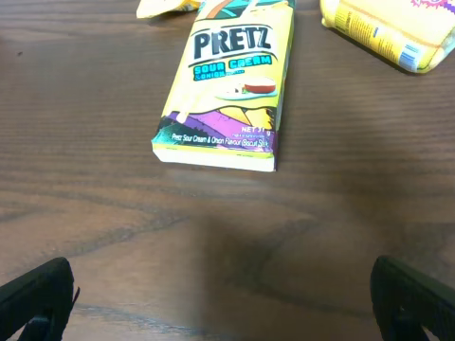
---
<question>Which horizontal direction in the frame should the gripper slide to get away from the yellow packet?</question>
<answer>Left</answer>
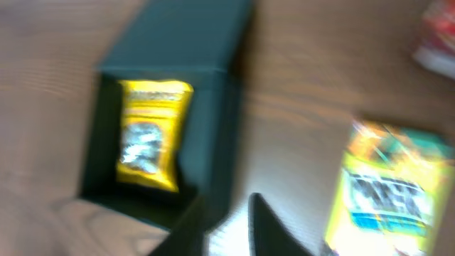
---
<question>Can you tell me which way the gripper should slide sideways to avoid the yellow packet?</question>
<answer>Right</answer>
